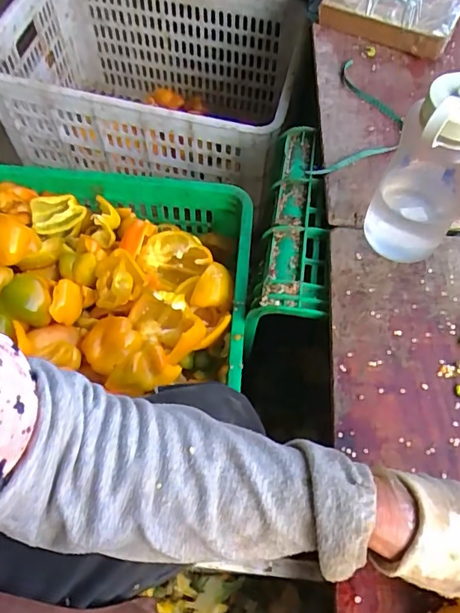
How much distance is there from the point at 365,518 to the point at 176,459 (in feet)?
0.416

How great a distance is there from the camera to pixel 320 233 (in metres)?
0.616

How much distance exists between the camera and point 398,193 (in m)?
0.574

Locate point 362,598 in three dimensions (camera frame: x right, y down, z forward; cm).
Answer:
(11.2, 24.6, 42.7)

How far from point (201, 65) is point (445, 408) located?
81.6cm

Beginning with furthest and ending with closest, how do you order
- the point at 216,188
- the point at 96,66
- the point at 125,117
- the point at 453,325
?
the point at 96,66
the point at 125,117
the point at 216,188
the point at 453,325

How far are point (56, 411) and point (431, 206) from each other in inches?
17.34

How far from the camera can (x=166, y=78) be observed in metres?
1.065

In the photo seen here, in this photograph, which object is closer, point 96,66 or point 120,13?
point 120,13

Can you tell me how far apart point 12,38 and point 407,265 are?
75.5cm

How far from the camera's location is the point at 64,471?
331mm

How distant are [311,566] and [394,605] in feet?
0.294

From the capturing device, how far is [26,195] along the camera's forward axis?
0.705m

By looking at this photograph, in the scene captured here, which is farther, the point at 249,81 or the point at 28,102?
the point at 249,81

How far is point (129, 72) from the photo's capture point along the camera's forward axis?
3.521ft

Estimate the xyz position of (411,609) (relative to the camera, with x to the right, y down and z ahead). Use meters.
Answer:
(0.154, 0.256, 0.425)

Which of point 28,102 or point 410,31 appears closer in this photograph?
point 410,31

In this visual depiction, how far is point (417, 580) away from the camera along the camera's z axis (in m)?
0.330

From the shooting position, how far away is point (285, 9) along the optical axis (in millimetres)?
834

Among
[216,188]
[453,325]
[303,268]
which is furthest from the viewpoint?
[216,188]

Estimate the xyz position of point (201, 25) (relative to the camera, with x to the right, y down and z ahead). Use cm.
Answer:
(-5.0, -51.0, 93.4)

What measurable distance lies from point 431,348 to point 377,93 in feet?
1.242

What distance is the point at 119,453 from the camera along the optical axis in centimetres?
34.0
